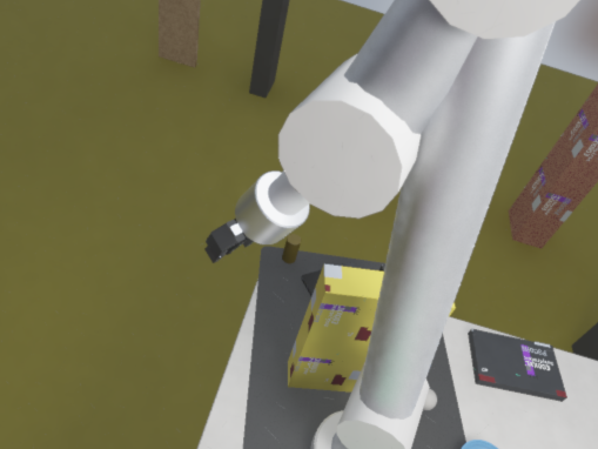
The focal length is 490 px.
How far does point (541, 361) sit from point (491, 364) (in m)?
0.126

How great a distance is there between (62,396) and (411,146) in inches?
69.37

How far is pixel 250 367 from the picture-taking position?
0.926 meters

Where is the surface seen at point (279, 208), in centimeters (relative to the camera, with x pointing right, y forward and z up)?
(-2.0, 51.1, 1.7)

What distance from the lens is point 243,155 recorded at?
2871mm

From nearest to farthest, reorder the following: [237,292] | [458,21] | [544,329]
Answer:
1. [458,21]
2. [237,292]
3. [544,329]

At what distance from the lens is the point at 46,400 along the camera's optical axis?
5.632 ft

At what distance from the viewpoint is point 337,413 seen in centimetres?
85.9

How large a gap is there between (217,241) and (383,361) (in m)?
0.242

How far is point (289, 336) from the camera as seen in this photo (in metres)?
0.989

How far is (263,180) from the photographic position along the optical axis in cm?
52.6

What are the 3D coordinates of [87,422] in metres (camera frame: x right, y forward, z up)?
(-0.722, 1.691, -0.676)

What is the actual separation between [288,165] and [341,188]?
4.9cm

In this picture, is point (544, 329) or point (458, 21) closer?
point (458, 21)

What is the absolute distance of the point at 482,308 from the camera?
7.919ft

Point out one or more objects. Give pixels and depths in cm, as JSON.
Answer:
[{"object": "box", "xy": [516, 366], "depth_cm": 102.2}, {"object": "cylinder", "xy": [291, 248], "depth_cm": 108.6}]

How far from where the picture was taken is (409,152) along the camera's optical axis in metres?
0.377
